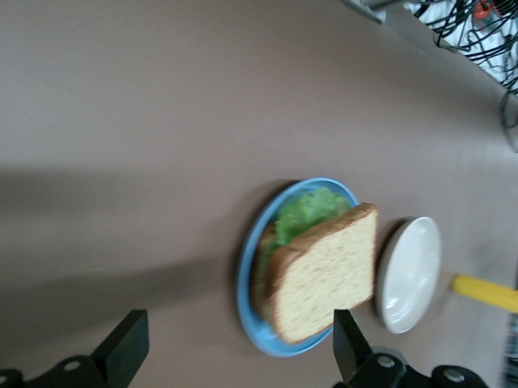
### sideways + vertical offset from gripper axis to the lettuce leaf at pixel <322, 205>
Right: 7.8 cm, up: 3.7 cm.

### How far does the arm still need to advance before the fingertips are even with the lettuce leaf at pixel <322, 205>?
About 18.9 cm.

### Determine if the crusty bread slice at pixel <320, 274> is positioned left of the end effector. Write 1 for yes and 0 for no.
0

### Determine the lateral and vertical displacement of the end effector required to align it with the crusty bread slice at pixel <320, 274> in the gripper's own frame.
Right: 6.7 cm, down: 2.5 cm.

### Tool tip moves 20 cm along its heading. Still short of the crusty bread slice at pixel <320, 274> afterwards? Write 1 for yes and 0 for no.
0

